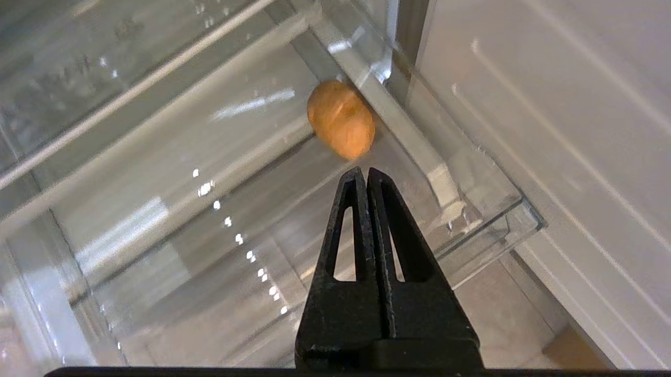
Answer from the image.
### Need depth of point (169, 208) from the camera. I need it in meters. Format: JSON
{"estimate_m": 0.400}

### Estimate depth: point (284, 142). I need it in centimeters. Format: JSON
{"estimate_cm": 39.9}

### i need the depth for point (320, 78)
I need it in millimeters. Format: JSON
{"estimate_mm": 392}

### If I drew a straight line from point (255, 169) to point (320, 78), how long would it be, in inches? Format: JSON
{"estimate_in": 5.2}

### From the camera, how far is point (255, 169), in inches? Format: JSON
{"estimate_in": 15.8}

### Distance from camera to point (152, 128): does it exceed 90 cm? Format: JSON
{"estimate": false}

